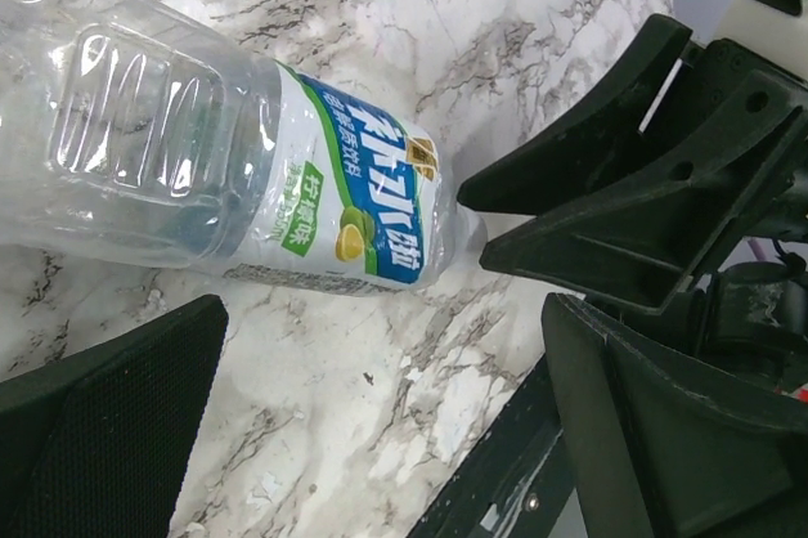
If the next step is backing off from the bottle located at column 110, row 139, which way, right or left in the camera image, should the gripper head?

right

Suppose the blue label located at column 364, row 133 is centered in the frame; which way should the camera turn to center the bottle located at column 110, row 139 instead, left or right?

left

